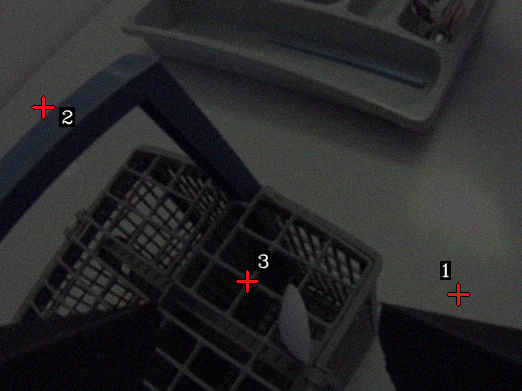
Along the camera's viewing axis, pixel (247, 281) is 6.5 inches out.
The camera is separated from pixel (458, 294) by 9.7 inches.
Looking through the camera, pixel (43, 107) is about 20.1 inches away.
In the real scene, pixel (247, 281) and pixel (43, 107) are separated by 18.9 inches, point to point.
